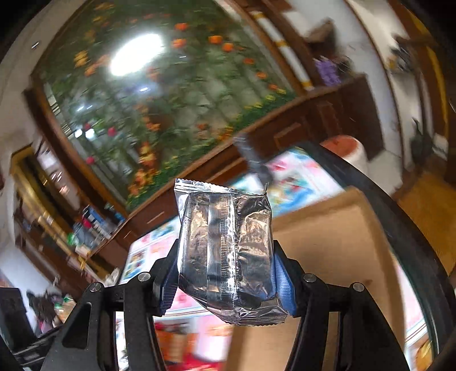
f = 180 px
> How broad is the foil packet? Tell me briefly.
For the foil packet, the width is 2.2 inches.
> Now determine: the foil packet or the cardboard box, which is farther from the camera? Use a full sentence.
Seen from the camera, of the foil packet and the cardboard box the further one is the cardboard box.
